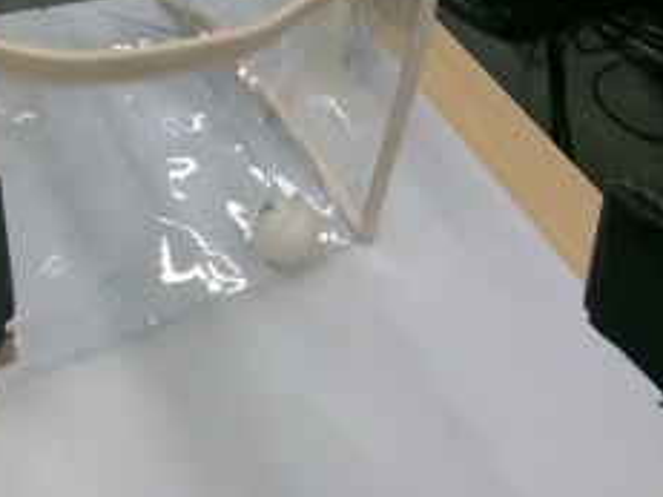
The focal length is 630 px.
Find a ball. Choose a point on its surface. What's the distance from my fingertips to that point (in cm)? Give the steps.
Where the fingertips would meet: at (295, 199), depth: about 11.2 cm
Ball: at (285, 237), depth: about 35.4 cm
Ahead = object depth - fingertip depth = 35.4 - 11.2 = 24.2 cm
Right of the fingertips: about 1.4 cm
Down from the fingertips: about 3.5 cm
Distance = sqrt(ahead^2 + right^2 + down^2) = sqrt(24.2^2 + 1.4^2 + 3.5^2) = 24.5 cm
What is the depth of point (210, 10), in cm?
49.9
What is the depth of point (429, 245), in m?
0.399
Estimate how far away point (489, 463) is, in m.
0.321
